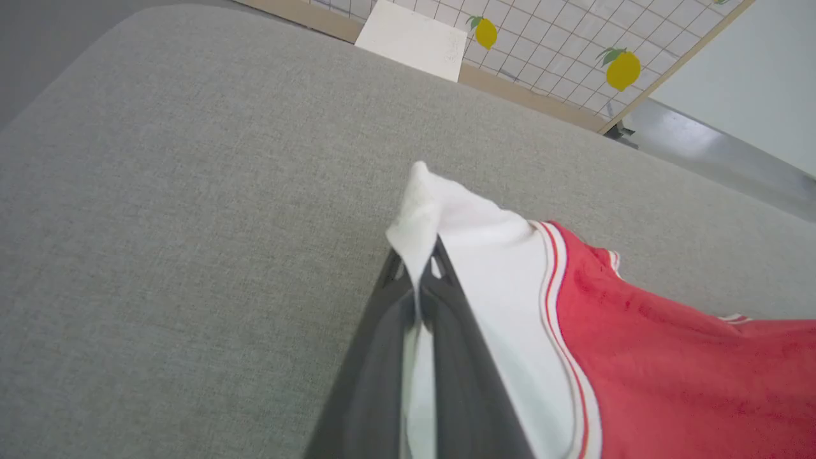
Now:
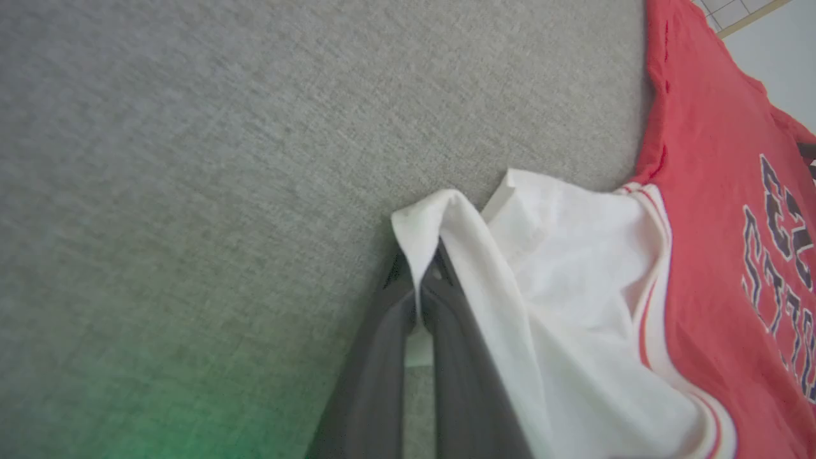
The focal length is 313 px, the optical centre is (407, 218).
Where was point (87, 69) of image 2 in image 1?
out of view
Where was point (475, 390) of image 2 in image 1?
on the gripper
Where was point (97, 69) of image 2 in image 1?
out of view
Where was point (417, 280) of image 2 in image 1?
on the gripper
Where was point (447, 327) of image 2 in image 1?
on the gripper
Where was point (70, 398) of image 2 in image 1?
out of view
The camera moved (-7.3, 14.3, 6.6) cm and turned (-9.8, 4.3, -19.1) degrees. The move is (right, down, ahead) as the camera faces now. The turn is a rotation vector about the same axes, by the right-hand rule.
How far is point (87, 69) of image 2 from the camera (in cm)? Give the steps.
Match in image 1: out of view, so can't triangulate
Estimated depth ≈ 6.9 cm
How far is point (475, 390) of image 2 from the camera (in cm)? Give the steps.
Match in image 1: it moves with the camera, so can't triangulate
Estimated depth ≈ 5.9 cm
